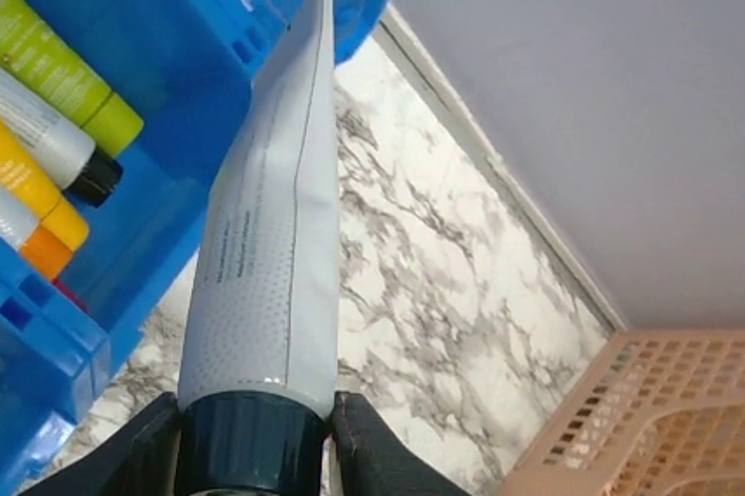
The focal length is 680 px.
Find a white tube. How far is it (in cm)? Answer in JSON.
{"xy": [258, 375], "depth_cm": 13.2}
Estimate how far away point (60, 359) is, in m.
0.244
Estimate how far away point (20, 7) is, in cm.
32.3
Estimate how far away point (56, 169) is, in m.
0.328
